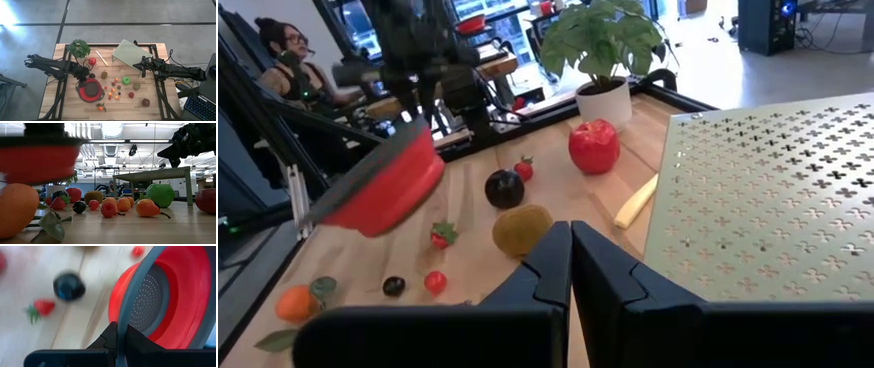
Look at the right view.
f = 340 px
Input: Looking at the gripper, is the strawberry at pixel (441, 235) off to its left or its right?
Output: left
Input: Does the TCP fall short of the dark plum at pixel (503, 189) after 0.52 m along its heading?
Output: No
Input: Is the tool tip left of the dark plum at pixel (503, 189)?
Output: No
